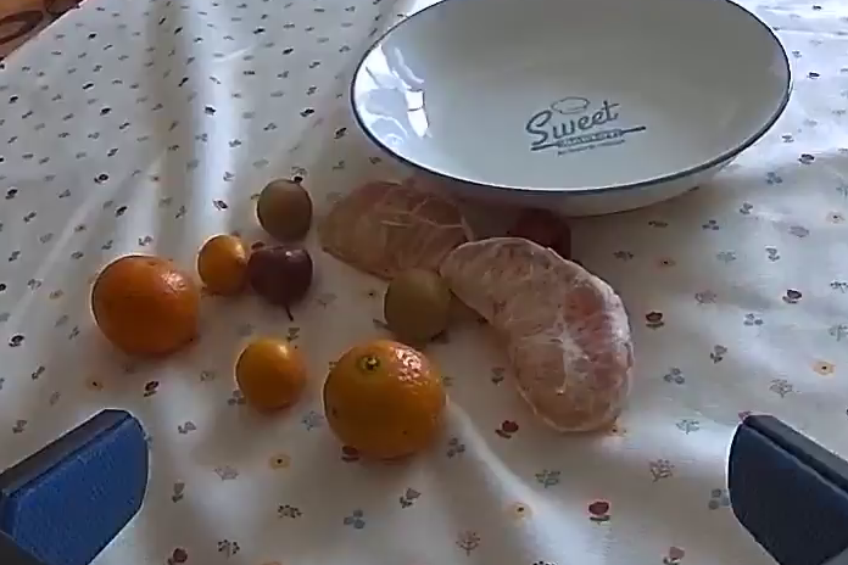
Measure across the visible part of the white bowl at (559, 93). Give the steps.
True span: about 20.1 cm
Edge pixels: (352, 94), (787, 94)
Span in pixels = 787 - 352 = 435 px
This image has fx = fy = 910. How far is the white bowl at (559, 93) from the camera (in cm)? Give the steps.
Distance from the camera = focal length * true span / span in pixels = 910 * 20.1 / 435 = 42.0 cm
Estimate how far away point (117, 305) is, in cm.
34.2
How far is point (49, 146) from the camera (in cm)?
50.4
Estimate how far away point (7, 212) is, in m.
0.456
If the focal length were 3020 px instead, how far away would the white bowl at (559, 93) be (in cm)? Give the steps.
Distance from the camera = focal length * true span / span in pixels = 3020 * 20.1 / 435 = 139.5 cm
